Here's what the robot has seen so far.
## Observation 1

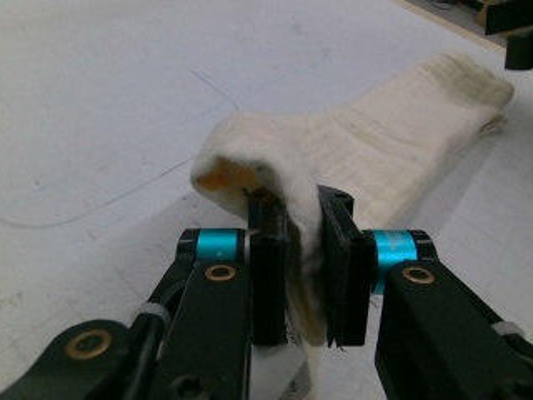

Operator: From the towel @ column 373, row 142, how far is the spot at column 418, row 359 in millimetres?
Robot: 167
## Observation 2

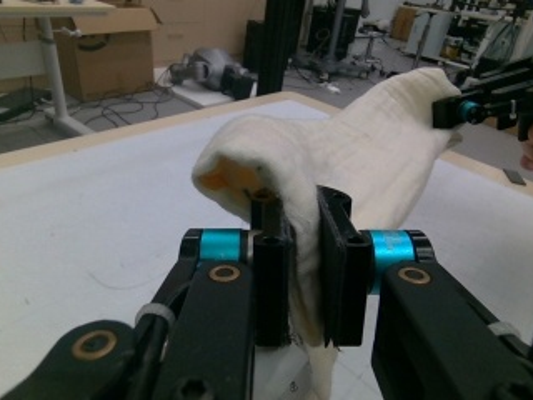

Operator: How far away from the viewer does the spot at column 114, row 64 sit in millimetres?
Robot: 2259
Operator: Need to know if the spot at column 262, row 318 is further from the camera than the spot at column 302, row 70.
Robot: no
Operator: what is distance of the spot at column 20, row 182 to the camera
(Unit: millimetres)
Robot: 357
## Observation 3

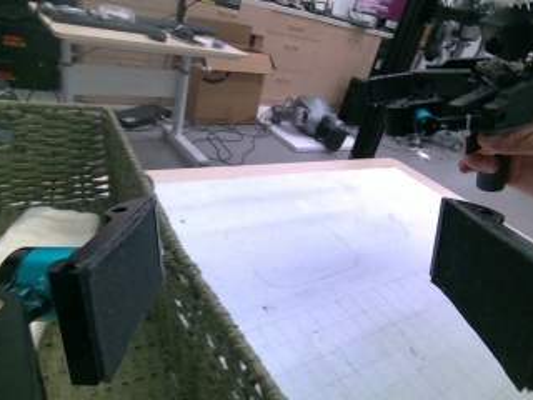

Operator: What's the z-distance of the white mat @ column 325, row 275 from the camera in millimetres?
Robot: 413
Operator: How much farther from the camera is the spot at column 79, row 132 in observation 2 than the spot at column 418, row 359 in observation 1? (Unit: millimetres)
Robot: 1687
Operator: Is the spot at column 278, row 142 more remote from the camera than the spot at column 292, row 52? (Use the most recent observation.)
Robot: no
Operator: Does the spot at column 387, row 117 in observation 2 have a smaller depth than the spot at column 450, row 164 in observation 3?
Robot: yes
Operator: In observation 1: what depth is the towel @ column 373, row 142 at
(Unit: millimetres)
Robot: 210
